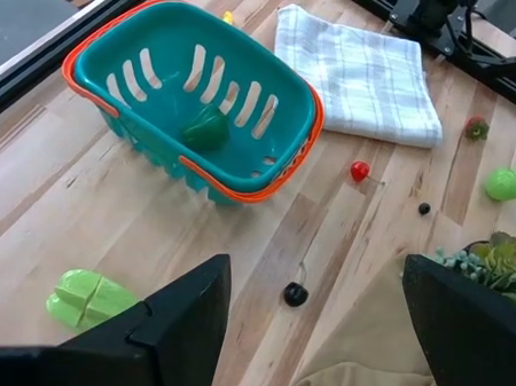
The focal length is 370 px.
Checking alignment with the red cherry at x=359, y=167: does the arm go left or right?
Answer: right
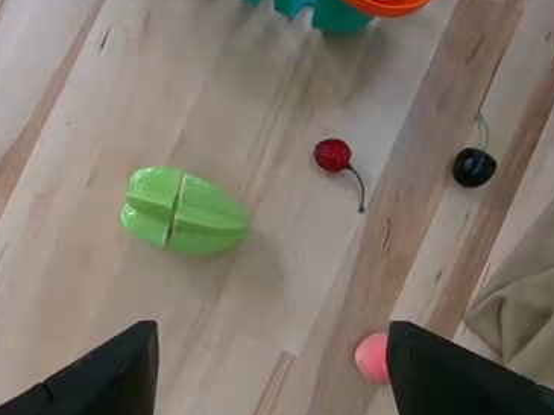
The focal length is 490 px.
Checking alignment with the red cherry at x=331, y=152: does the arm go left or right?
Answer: right
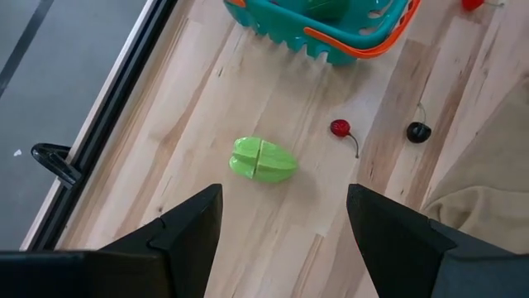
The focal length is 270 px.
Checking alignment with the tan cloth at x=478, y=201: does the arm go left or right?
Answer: right
